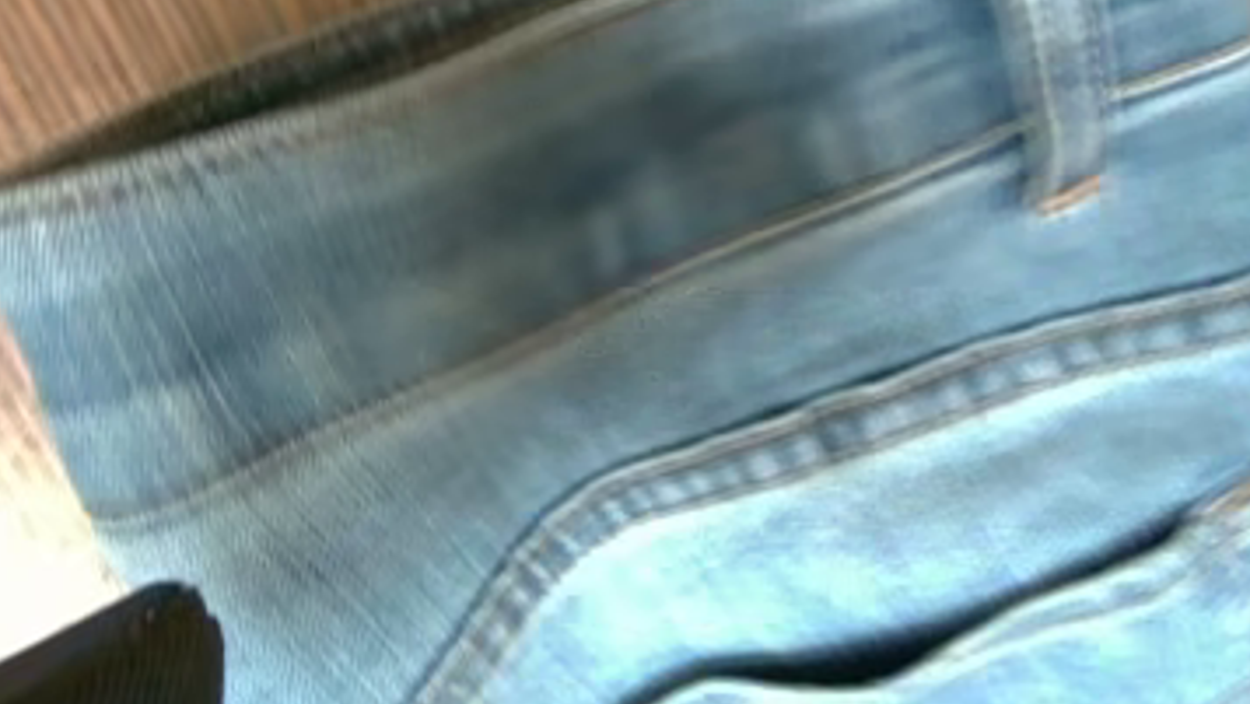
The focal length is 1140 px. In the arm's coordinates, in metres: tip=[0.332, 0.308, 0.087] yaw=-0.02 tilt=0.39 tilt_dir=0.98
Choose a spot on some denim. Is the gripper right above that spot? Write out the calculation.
Denim: pixel (719, 355)
Going straight down, the gripper lands at: (631, 372)
Gap right in the picture ≈ 0.015 m
Gap up in the picture ≈ 0.002 m
Picture right, in the arm's axes = (cos(yaw), sin(yaw)) = (cos(-0.02), sin(-0.02)) = (1.000, -0.020)
Picture up, in the arm's axes = (-sin(yaw), cos(yaw)) = (0.020, 1.000)
Move = gap right × picture right + gap up × picture up = 0.015 × (1.000, -0.020) + 0.002 × (0.020, 1.000) = (0.015, 0.002) m
New position = tip + move = (0.332, 0.308) + (0.015, 0.002) = (0.347, 0.310) m
Length of the move = √(0.015² + 0.002²) = 0.015 m
Lined up (within 0.02 m)? 0.015 < 0.02, so yes
